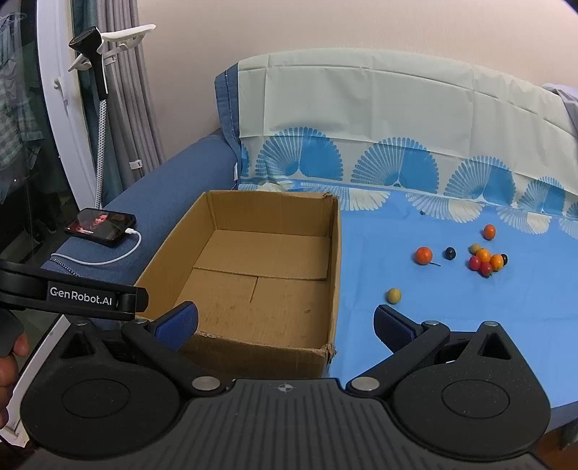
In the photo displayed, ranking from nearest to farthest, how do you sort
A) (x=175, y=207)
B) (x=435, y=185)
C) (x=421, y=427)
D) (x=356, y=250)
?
(x=421, y=427)
(x=175, y=207)
(x=356, y=250)
(x=435, y=185)

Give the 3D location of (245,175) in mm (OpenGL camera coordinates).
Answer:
(-131, 208, -821)

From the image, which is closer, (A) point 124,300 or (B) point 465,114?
(A) point 124,300

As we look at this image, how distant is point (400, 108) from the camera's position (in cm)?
65.1

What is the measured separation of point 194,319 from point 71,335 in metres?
0.064

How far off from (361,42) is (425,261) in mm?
720

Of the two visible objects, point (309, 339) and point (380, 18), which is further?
point (380, 18)

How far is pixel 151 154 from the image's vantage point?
1.025 meters

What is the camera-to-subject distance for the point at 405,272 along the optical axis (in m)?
0.515

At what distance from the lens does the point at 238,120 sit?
0.768m

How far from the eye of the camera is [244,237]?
58.7 centimetres

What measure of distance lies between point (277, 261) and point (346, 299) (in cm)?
15.1

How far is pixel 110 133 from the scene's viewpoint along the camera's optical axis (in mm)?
754

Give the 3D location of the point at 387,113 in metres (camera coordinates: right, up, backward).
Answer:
(0.283, 0.364, -0.667)

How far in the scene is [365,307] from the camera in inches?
18.07

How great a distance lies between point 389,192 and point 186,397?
774 mm

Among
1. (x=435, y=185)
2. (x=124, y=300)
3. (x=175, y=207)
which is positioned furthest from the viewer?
(x=435, y=185)

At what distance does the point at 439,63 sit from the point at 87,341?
89.6cm

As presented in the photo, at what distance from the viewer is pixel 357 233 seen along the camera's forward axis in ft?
2.051

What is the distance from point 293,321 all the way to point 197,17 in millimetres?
1074

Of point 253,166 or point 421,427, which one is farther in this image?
point 253,166

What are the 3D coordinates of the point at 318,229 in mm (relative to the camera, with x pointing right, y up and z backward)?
(66, 27, -568)

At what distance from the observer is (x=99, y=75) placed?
0.570m
